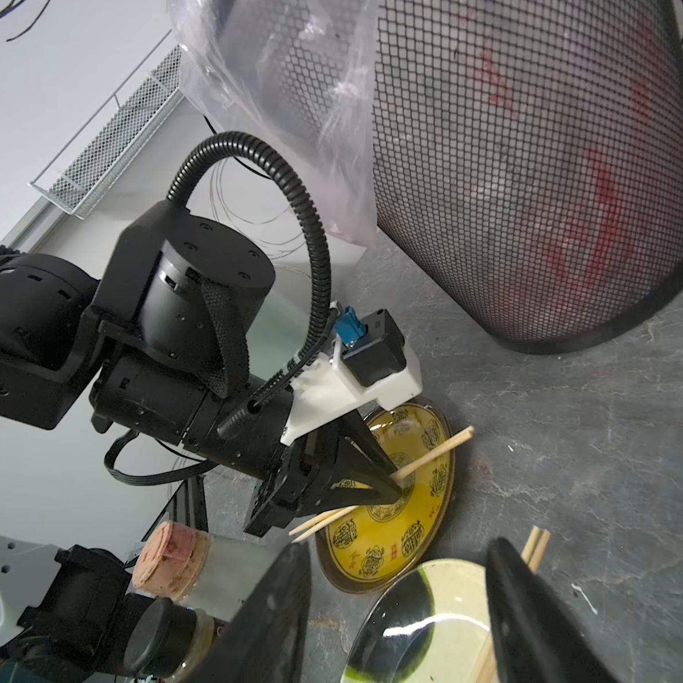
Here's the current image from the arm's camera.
How far does the arm still need to advance before the fingertips are even with the stick at [458, 439]? Answer: about 15.3 cm
In this image, is the yellow patterned dish at [374, 544] less than 40 cm from the tips of the fingers? Reply YES or NO. Answer: YES
Please check if the fingers are aligned to the stick at [458, 439] within 4 cm. Reply YES or NO. Answer: NO
How far is the packaging at [253, 44] beyond where the jaws currently end, along the gripper axis? Answer: about 12.3 cm
What vertical correction in the tool frame aligns the tool tip with the packaging at [253, 44]? Answer: up 11.9 cm
